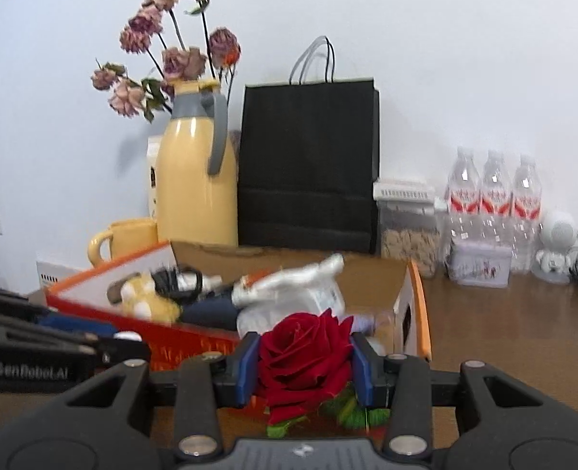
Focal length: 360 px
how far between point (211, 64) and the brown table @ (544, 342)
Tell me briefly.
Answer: Around 66.4 centimeters, point to point.
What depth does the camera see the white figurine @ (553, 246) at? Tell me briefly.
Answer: It's 53.3 centimeters away.
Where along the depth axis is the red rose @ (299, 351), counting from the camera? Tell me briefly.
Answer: Roughly 12.3 centimeters from the viewpoint.
